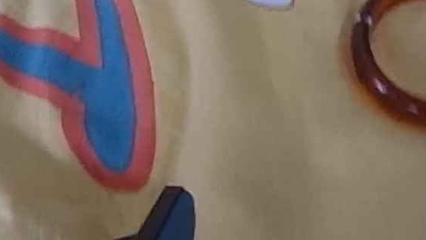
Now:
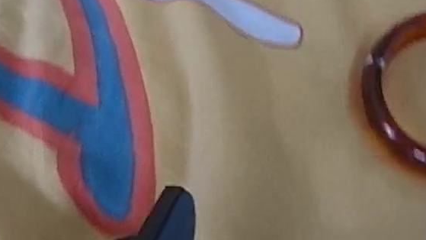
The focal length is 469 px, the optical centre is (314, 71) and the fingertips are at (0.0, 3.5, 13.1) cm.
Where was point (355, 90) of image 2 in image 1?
[345, 46]
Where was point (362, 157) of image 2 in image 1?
[352, 108]
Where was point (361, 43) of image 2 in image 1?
[350, 4]
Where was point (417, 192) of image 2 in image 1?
[405, 140]
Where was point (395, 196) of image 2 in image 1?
[384, 143]
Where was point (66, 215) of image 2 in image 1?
[70, 169]
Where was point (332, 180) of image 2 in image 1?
[324, 128]
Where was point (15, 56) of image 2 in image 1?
[22, 26]
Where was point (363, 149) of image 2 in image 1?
[353, 100]
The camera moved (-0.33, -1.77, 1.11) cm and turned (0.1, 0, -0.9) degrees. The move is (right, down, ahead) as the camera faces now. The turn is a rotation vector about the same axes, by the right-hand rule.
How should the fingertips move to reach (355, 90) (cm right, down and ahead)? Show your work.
Match in image 1: (345, 46)
Lens distortion: small
With the camera's turn undone = (345, 46) rotated by (-0.1, 0, 0.9) degrees = (345, 47)
Parallax in y = 47 - 90 = -43 px
Pixels from centre = 47 - 71 = -24 px
Depth = (focal length * move down - pixels from centre * move ahead) / parallax = (469 * (-1.77) - (-24) * 1.11) / (-43) = (-830.13 - (-26.64)) / (-43) = -803.49 / (-43) = 18.7 cm
Right of the camera = (x - centre x) * depth / focal length = (355 - 314) * 18.7 / 469 = 1.6 cm
Down from the camera = (y - centre y) * depth / focal length = (90 - 71) * 18.7 / 469 = 0.8 cm
Offset = (right, down, depth) - fingertips = (1.6, 0.8, 18.7) - (0.0, 3.5, 13.1) = (1.6, -2.7, 5.6) cm
Between the fingers? no
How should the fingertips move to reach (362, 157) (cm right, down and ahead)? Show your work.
Match in image 1: (352, 108)
Lens distortion: small
With the camera's turn undone = (352, 108) rotated by (-0.1, 0, 0.9) degrees = (351, 109)
Parallax in y = 109 - 157 = -48 px
Pixels from centre = 109 - 71 = 38 px
Depth = (focal length * move down - pixels from centre * move ahead) / parallax = (469 * (-1.77) - 38 * 1.11) / (-48) = (-830.13 - 42.18) / (-48) = -872.31 / (-48) = 18.2 cm
Right of the camera = (x - centre x) * depth / focal length = (362 - 314) * 18.2 / 469 = 1.9 cm
Down from the camera = (y - centre y) * depth / focal length = (157 - 71) * 18.2 / 469 = 3.3 cm
Offset = (right, down, depth) - fingertips = (1.9, 3.3, 18.2) - (0.0, 3.5, 13.1) = (1.9, -0.2, 5.1) cm
Between the fingers? no
